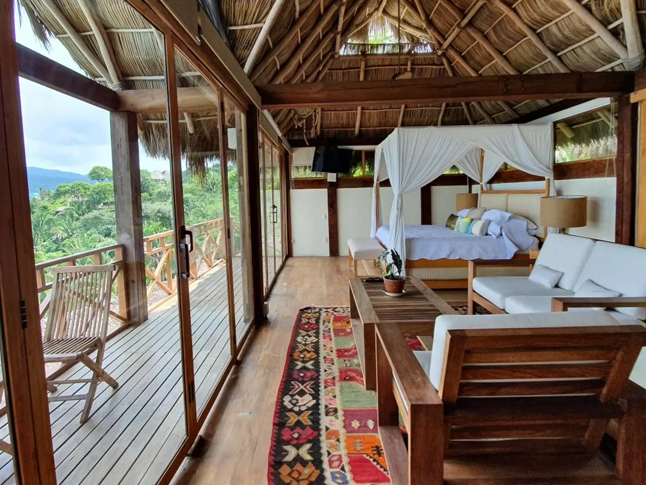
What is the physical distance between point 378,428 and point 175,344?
111 centimetres

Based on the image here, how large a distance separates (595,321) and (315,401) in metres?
1.59

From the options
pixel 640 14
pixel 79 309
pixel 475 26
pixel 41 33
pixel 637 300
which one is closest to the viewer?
pixel 41 33

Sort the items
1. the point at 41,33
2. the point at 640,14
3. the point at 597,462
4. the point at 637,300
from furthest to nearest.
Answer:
1. the point at 640,14
2. the point at 637,300
3. the point at 597,462
4. the point at 41,33

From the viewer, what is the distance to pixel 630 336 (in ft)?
3.70

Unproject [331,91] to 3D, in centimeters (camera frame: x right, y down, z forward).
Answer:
(7, -153, 339)

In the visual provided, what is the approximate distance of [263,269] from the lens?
14.0 ft

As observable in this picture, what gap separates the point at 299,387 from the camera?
7.98 feet

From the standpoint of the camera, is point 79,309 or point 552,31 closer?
point 79,309

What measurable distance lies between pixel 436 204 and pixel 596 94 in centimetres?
398

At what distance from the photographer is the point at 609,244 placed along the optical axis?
2.92 m

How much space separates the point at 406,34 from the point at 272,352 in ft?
16.7

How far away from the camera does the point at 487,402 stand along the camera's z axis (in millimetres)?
1242

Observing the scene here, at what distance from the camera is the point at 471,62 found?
504 cm

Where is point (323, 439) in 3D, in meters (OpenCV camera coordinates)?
(-0.01, 1.03, 1.94)

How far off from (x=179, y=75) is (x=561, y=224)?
3.86 metres

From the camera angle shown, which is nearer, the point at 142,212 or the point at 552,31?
the point at 142,212

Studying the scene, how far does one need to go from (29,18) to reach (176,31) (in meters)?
0.79

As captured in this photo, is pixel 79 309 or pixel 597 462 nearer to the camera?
pixel 597 462

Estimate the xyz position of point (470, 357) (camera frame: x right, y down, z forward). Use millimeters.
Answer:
(452, 350, 1132)

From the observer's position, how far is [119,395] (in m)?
1.85

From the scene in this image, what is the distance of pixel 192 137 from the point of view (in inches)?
88.4

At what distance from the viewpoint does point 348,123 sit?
22.9 ft
